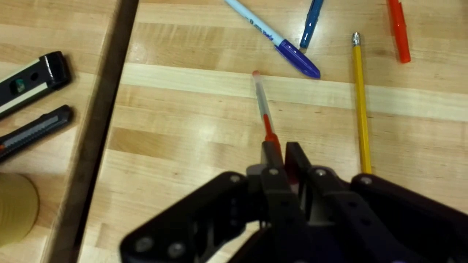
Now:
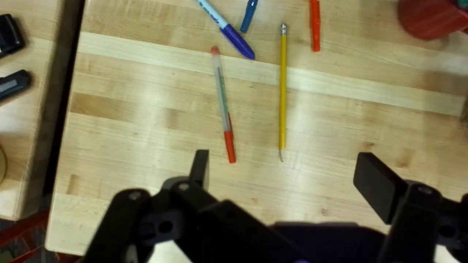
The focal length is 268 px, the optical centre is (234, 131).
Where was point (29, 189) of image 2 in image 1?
[58, 239]
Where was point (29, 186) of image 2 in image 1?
[58, 235]
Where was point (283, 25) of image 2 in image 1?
[356, 35]
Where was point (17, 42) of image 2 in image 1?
[64, 77]
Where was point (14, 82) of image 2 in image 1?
[55, 117]
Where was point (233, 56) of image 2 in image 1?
[293, 77]
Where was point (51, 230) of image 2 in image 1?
out of view
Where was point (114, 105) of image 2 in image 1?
[154, 140]
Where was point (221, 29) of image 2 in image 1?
[276, 46]
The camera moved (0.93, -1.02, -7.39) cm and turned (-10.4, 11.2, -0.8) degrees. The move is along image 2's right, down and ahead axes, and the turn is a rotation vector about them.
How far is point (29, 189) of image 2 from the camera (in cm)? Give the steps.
Same point in image 1: (58, 239)
Lens distortion: small
With the camera's turn undone = (58, 239) rotated by (10.4, -11.2, 0.8) degrees = (-16, 195)
Shift in x = -16 − 29 = -45 px
Pixels from centre = -16 − 234 = -250 px
Depth = (focal length × move right − pixels from centre × move ahead) ÷ shift = (268 × 0.93 − (-250) × (-7.39)) ÷ (-45) = (249.24 − 1847.5) ÷ (-45) = -1598.26 ÷ (-45) = 35.5 cm
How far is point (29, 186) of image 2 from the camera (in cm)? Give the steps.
Same point in image 1: (58, 235)
Lens distortion: small
With the camera's turn undone = (58, 235) rotated by (10.4, -11.2, 0.8) degrees = (-17, 191)
Shift in x = -17 − 29 = -46 px
Pixels from centre = -17 − 234 = -251 px
Depth = (focal length × move right − pixels from centre × move ahead) ÷ shift = (268 × 0.93 − (-251) × (-7.39)) ÷ (-46) = (249.24 − 1854.89) ÷ (-46) = -1605.65 ÷ (-46) = 34.9 cm
